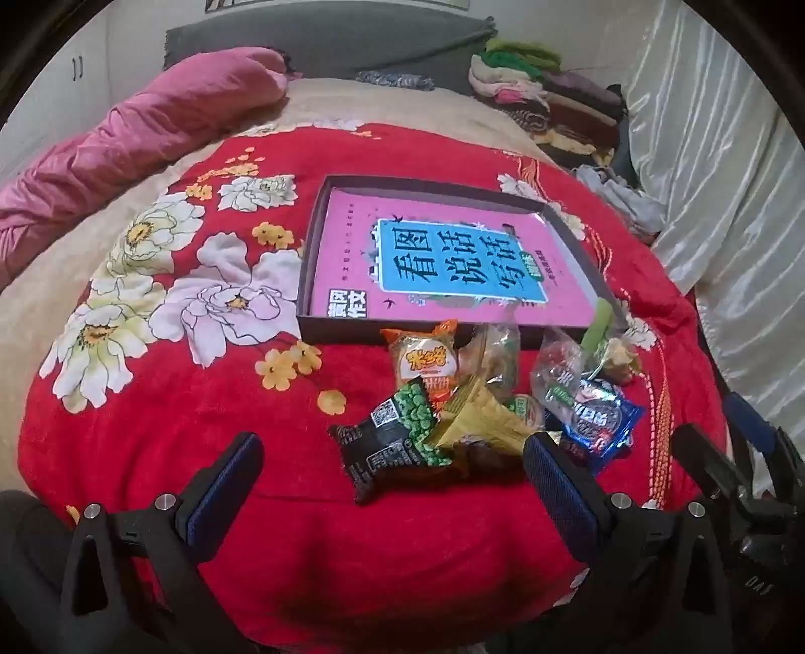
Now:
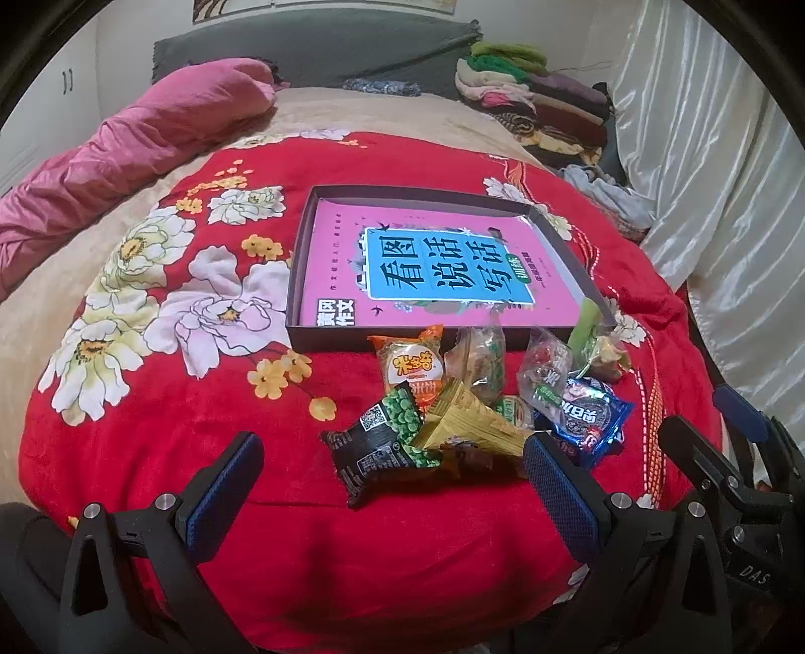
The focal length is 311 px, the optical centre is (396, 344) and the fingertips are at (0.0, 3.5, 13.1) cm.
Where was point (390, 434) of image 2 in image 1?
[401, 431]
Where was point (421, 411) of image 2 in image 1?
[435, 408]
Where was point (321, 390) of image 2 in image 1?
[330, 382]
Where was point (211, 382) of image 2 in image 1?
[217, 371]
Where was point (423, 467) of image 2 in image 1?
[434, 465]
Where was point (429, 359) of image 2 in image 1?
[443, 354]
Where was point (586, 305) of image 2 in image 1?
[600, 306]
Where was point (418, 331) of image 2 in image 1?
[431, 326]
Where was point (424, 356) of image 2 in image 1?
[438, 352]
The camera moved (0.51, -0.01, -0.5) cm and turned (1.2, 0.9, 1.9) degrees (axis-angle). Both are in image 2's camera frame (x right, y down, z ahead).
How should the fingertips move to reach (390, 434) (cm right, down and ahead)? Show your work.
Match in image 1: (401, 431)
Lens distortion: small
With the camera's turn undone = (401, 431) rotated by (-1.2, -0.9, -1.9) degrees = (399, 438)
Disparity in x = 399 - 390 = 9 px, too small to triangulate
Estimated depth: about 16.3 cm
Right of the camera: about -0.3 cm
Down from the camera: about 4.9 cm
From the fingertips = (right, down, depth) - fingertips = (-0.3, 4.9, 16.3) - (0.0, 3.5, 13.1) = (-0.3, 1.4, 3.2) cm
If I closed now, would that point be between the fingertips? no
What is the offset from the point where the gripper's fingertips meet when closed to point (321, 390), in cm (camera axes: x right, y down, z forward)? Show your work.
Match in image 1: (330, 382)
Lens distortion: small
With the camera's turn undone = (330, 382) rotated by (-1.2, -0.9, -1.9) degrees = (326, 391)
Disparity in x = 326 - 321 = 5 px, too small to triangulate
Estimated depth: about 20.3 cm
Right of the camera: about -5.1 cm
Down from the camera: about 3.1 cm
From the fingertips = (right, down, depth) - fingertips = (-5.1, 3.1, 20.3) - (0.0, 3.5, 13.1) = (-5.1, -0.4, 7.2) cm
If I closed now, would that point be between the fingertips? no
